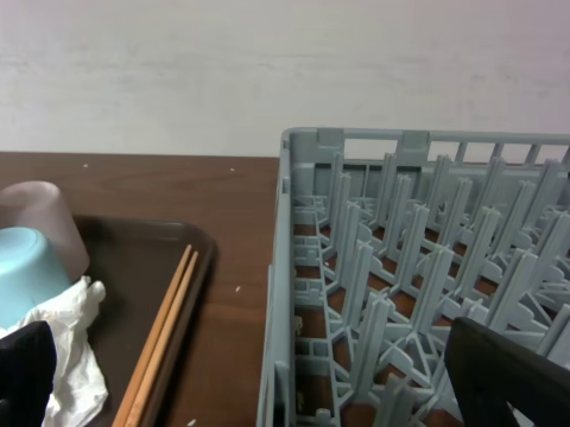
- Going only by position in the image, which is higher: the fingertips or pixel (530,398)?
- the fingertips
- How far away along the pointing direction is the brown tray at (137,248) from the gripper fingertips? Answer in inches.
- about 10.9 inches
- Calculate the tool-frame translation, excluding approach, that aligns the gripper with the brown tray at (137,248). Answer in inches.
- left by 4.7 inches, then down by 5.1 inches
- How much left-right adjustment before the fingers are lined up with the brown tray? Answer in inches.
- left by 4.7 inches
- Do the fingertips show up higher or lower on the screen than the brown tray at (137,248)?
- lower
